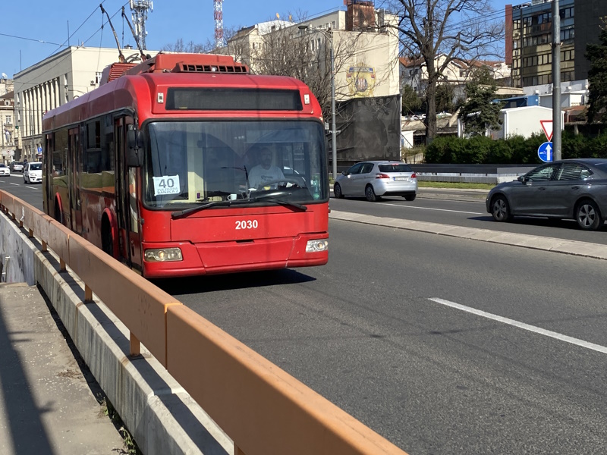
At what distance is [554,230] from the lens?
53.6 ft

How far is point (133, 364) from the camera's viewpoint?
516 cm

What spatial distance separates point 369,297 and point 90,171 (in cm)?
565

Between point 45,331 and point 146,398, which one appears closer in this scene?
point 146,398

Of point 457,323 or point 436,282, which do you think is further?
point 436,282

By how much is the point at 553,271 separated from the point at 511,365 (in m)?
5.26

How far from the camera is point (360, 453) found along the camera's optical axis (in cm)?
227

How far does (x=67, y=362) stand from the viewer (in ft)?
23.3

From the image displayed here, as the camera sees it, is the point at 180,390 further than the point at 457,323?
No

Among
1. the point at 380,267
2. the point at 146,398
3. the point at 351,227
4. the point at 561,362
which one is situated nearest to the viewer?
the point at 146,398

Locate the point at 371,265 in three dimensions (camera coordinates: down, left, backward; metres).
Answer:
(0.61, -1.11, -12.25)

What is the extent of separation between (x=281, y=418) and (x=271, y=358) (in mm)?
3932

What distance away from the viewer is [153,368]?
5.07 metres

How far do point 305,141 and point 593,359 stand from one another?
4.76m

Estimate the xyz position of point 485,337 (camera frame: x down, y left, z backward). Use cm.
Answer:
(107, -177, -728)

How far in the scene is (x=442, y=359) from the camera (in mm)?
6535

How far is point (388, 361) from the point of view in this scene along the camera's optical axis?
6.51 metres

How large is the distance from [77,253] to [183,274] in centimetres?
164

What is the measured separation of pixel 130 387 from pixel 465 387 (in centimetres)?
251

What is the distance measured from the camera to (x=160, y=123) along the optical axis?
9.19 metres

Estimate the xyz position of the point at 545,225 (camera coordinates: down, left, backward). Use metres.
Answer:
(-0.04, -5.69, -17.70)

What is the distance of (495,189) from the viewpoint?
1900cm

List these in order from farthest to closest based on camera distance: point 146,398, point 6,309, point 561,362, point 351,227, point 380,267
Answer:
point 351,227, point 380,267, point 6,309, point 561,362, point 146,398
